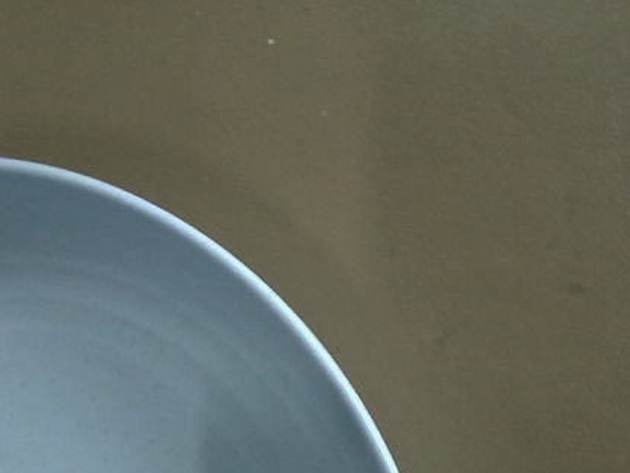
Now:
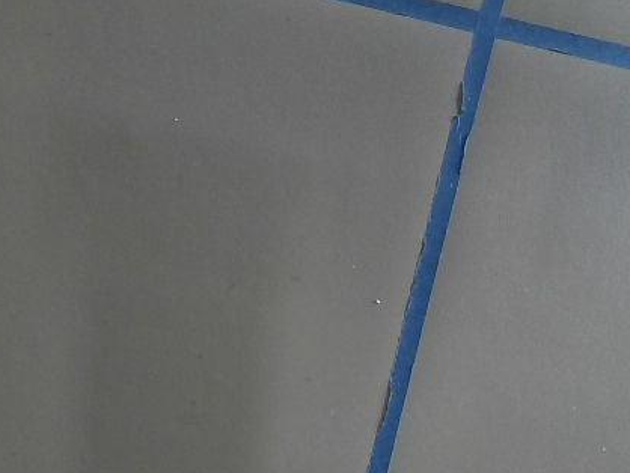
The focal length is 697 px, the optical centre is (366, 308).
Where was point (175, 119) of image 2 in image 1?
[293, 42]
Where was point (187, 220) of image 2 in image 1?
[352, 224]
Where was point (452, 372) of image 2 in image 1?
out of view
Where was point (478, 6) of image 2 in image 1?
out of view
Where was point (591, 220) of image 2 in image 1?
out of view
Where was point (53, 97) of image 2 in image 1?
[78, 66]
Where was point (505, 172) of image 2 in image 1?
out of view
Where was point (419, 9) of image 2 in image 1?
out of view
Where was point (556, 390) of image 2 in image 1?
out of view
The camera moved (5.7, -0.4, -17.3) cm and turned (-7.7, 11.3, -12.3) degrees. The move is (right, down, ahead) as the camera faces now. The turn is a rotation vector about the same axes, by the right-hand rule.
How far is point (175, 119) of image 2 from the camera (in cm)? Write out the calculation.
Match in image 1: (293, 42)
Lens distortion: small
With the camera's turn undone = (293, 42) rotated by (7.7, -11.3, 12.3) degrees = (217, -109)
Disparity in y = -109 - 119 = -228 px
Pixels from centre = -109 - 308 = -417 px
Depth = (focal length · move down - pixels from centre · move ahead) / disparity = (697 · (-0.4) - (-417) · (-17.3)) / (-228) = (-278.8 - 7214.1) / (-228) = -7492.9 / (-228) = 32.9 cm
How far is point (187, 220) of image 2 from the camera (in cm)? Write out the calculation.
Match in image 1: (352, 224)
Lens distortion: small
With the camera's turn undone = (352, 224) rotated by (7.7, -11.3, 12.3) degrees = (241, 108)
Disparity in y = 108 - 220 = -112 px
Pixels from centre = 108 - 308 = -200 px
Depth = (focal length · move down - pixels from centre · move ahead) / disparity = (697 · (-0.4) - (-200) · (-17.3)) / (-112) = (-278.8 - 3460) / (-112) = -3738.8 / (-112) = 33.4 cm
